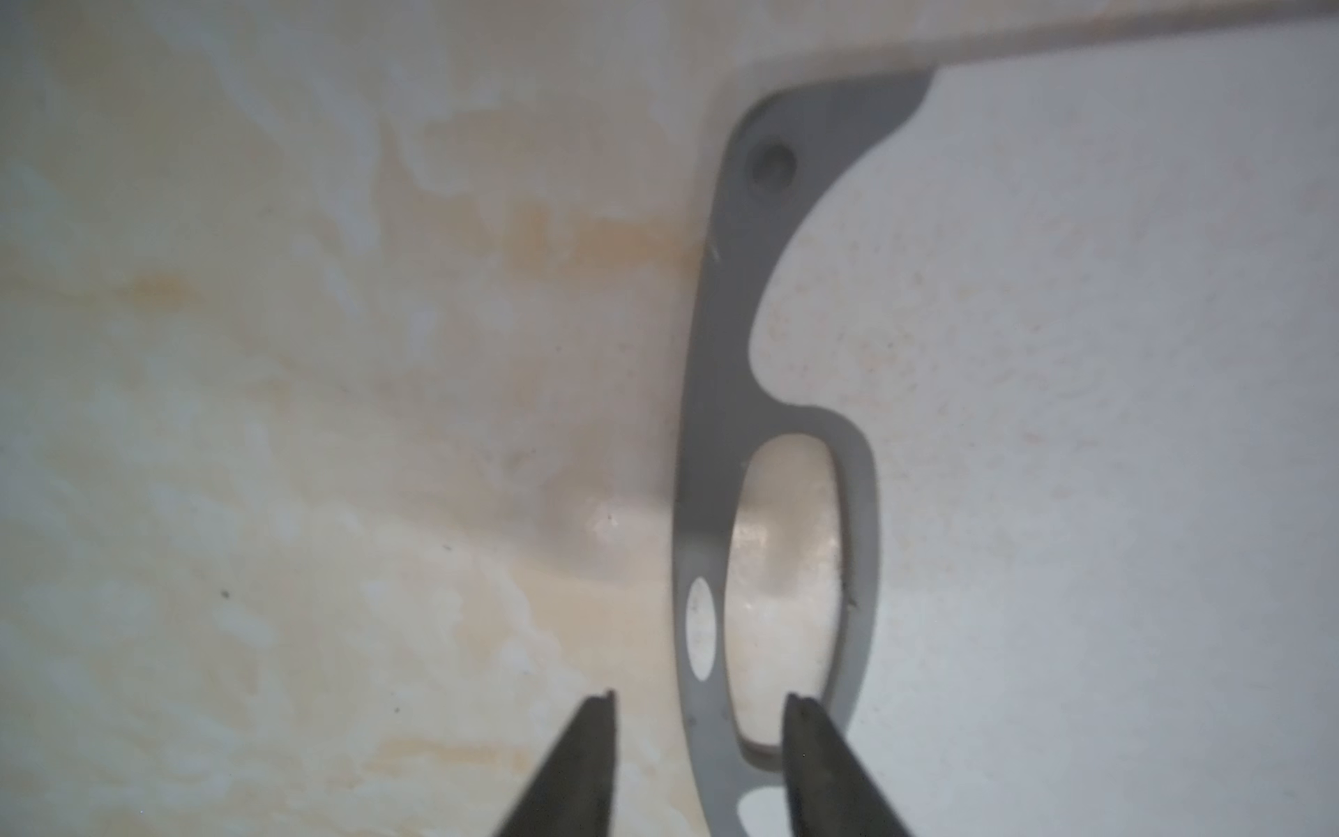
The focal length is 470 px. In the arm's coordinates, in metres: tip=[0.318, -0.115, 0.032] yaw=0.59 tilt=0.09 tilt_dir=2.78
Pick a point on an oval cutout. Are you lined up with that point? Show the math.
Oval cutout: pixel (783, 577)
Where the gripper would land: (681, 628)
Error right in the picture ≈ 0.022 m
Error up in the picture ≈ 0.015 m
Picture right, in the arm's axes = (cos(yaw), sin(yaw)) = (cos(0.59), sin(0.59)) = (0.831, 0.556)
Picture up, in the arm's axes = (-sin(yaw), cos(yaw)) = (-0.556, 0.831)
Move = error right * picture right + error up * picture up = 0.022 * (0.831, 0.556) + 0.015 * (-0.556, 0.831) = (0.010, 0.025) m
Goal = tip + move = (0.318, -0.115) + (0.010, 0.025) = (0.328, -0.090) m
Length of the move = sqrt(0.010^2 + 0.025^2) = 0.027 m
Lined up (within 0.02 m)? 0.027 >= 0.02, so no
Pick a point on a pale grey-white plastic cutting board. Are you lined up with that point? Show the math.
Pale grey-white plastic cutting board: pixel (1053, 291)
Where the gripper would land: (681, 628)
Error right in the picture ≈ 0.061 m
Error up in the picture ≈ 0.073 m
Picture right, in the arm's axes = (cos(yaw), sin(yaw)) = (cos(0.59), sin(0.59)) = (0.831, 0.556)
Picture up, in the arm's axes = (-sin(yaw), cos(yaw)) = (-0.556, 0.831)
Move = error right * picture right + error up * picture up = 0.061 * (0.831, 0.556) + 0.073 * (-0.556, 0.831) = (0.010, 0.095) m
Goal = tip + move = (0.318, -0.115) + (0.010, 0.095) = (0.328, -0.020) m
Length of the move = sqrt(0.010^2 + 0.095^2) = 0.096 m
Lined up (within 0.02 m)? 0.096 >= 0.02, so no
